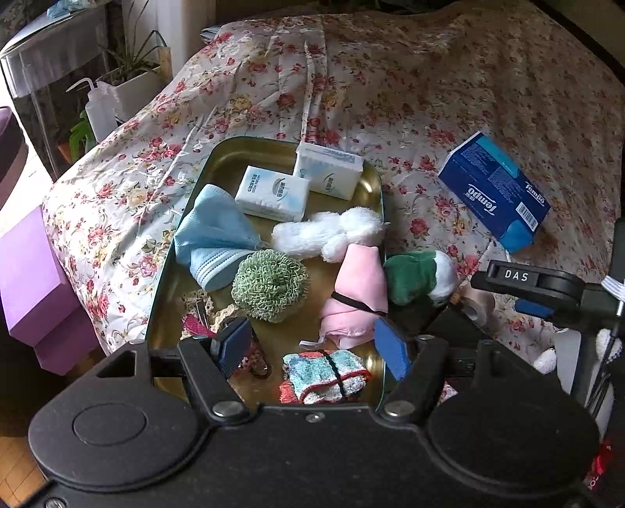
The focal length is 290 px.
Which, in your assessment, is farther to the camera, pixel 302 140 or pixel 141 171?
pixel 302 140

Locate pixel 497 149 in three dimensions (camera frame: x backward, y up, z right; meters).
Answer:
(-0.342, 0.153, 0.262)

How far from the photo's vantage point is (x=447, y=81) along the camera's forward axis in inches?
19.61

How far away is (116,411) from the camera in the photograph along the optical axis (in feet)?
0.163

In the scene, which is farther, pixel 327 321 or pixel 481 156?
pixel 481 156

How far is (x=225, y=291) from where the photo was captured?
0.257m

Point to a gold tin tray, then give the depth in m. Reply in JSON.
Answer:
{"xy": [225, 158], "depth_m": 0.336}

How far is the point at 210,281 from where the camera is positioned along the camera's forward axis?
0.233 m

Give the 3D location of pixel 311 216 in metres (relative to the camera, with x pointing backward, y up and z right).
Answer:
(-0.311, 0.041, -0.005)

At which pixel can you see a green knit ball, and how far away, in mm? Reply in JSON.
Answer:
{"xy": [270, 285], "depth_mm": 227}

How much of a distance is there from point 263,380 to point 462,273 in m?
0.266

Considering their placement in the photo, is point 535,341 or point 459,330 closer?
point 459,330

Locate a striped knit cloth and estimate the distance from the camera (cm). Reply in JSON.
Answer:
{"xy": [324, 375], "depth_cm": 20.3}

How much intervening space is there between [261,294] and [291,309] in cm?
2.9

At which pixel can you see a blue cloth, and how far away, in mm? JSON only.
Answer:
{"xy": [213, 233], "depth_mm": 242}

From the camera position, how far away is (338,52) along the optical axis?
37.0cm

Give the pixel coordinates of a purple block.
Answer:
[31, 281]

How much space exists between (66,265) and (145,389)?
0.366 meters

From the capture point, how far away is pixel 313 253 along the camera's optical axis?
27.9 cm

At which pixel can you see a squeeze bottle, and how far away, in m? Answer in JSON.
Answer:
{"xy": [98, 110], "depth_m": 0.432}

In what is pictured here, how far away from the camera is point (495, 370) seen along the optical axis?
76mm

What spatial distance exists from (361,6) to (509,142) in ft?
1.971

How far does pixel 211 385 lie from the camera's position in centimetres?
6.9
